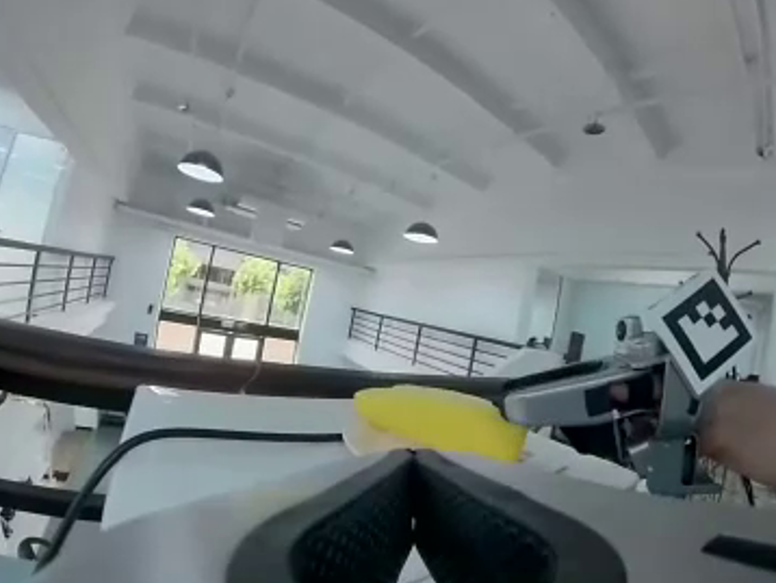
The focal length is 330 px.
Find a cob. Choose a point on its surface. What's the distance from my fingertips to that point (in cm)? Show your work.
Where the fingertips would meet: pixel (431, 442), depth ≈ 11.0 cm
Cob: pixel (441, 425), depth ≈ 27.4 cm
Ahead = object depth - fingertip depth = 27.4 - 11.0 = 16.4 cm
Right of the fingertips ≈ 2.0 cm
Down from the fingertips ≈ 6.4 cm
Distance = √(ahead² + right² + down²) = √(16.4² + 2.0² + 6.4²) = 17.7 cm
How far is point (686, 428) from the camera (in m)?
0.17
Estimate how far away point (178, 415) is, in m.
0.23
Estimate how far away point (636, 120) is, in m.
2.73
